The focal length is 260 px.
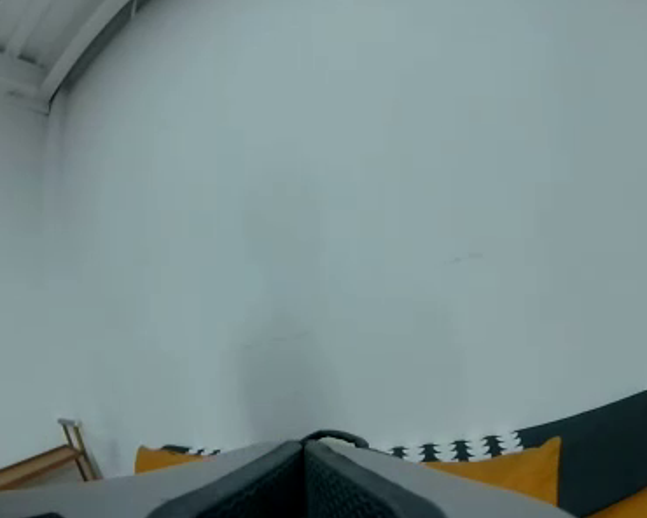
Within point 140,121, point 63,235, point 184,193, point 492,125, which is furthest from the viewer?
point 63,235

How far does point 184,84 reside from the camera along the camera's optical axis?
2.536 feet

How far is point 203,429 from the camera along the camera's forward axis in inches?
25.08

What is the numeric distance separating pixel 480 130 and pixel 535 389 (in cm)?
51.3

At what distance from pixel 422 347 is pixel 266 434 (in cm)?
44.5

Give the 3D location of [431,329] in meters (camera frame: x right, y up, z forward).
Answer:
(0.209, -0.130, 0.481)

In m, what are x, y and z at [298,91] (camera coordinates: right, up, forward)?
(-0.056, 0.415, 0.625)

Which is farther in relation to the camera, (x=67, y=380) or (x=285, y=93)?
(x=67, y=380)

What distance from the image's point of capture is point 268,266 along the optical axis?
1.986 feet

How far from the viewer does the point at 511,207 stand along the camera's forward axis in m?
0.46

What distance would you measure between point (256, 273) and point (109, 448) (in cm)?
120.5

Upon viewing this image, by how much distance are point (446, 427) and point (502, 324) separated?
233 millimetres

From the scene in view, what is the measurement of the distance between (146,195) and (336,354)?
788 millimetres

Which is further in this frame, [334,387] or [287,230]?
[287,230]

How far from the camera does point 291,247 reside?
23.29 inches

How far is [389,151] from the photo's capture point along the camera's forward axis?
0.54m

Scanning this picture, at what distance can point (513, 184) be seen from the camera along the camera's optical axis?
0.46 m

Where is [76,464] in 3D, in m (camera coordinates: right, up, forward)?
(-1.194, -0.924, 0.708)

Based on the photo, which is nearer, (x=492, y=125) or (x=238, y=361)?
(x=492, y=125)

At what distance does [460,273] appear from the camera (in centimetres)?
47.5

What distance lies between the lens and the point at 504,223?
45.8 cm

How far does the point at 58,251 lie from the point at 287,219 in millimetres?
1367

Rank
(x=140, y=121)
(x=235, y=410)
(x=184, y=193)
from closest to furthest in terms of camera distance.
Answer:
(x=235, y=410)
(x=184, y=193)
(x=140, y=121)
